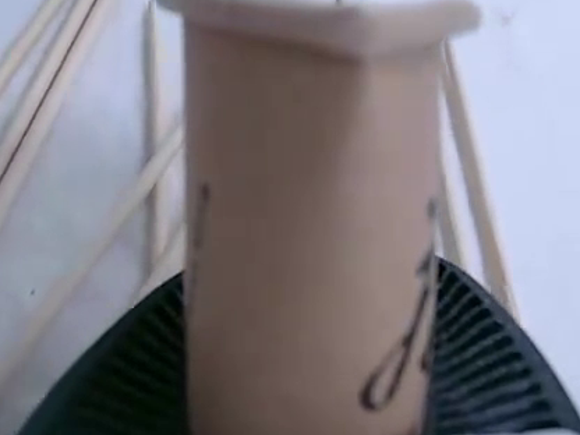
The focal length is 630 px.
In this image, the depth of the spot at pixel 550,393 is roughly 0.091 m.
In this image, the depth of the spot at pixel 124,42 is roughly 0.271 m.
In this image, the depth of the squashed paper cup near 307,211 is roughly 0.077 m.
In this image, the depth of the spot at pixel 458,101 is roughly 0.295 m.
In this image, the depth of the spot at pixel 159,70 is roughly 0.266 m.
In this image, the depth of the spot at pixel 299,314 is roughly 0.080 m.
